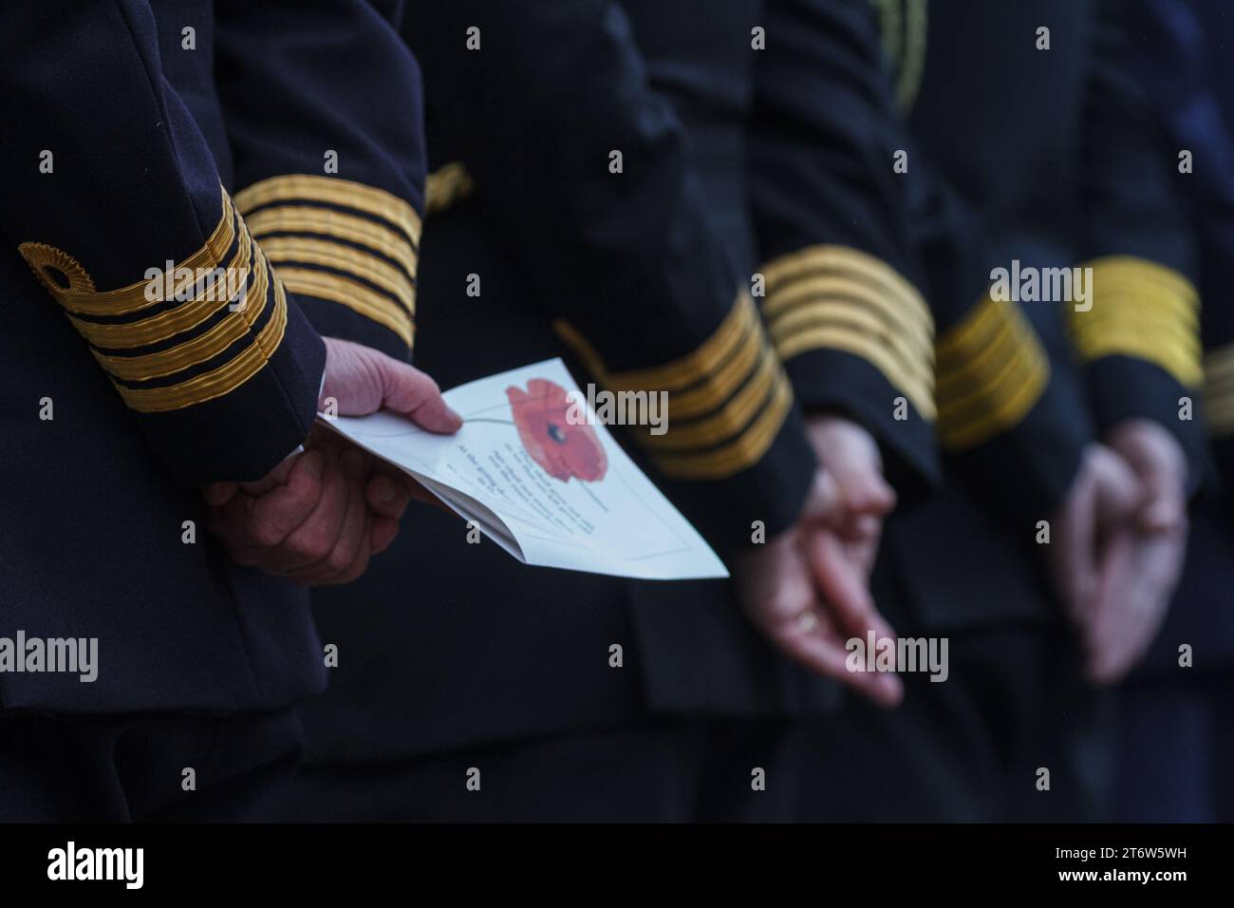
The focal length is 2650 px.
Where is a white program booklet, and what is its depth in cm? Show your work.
Pixel: (543, 479)
Edges: (325, 419), (724, 571)
Size in pixels = sqrt((724 - 325)**2 + (571 - 419)**2) = 427 px
Actual size ~ 19.0 cm
Distance = focal length * actual size / size in pixels = 2650 * 19.0 / 427 = 117.9 cm
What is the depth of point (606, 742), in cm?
144.6
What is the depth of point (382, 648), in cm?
138.5
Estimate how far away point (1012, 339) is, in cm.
176.0
